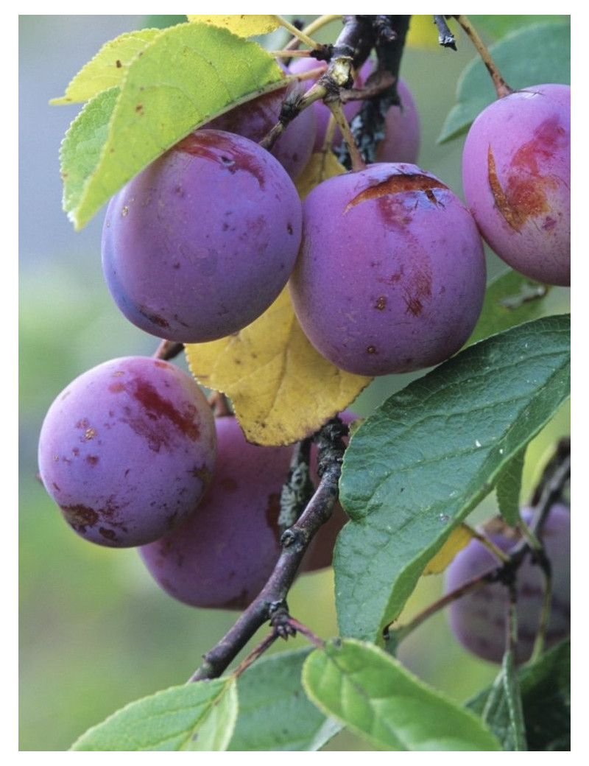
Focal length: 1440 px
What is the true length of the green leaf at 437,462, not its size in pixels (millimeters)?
I'd guess 78 mm.
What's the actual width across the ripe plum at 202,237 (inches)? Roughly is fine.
Around 2 in across.
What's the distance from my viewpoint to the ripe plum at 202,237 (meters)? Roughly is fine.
Close to 0.29 m.
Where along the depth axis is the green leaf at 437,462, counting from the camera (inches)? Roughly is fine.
That's 12 in.
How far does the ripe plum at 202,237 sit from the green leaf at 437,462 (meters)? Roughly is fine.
That's roughly 0.07 m.
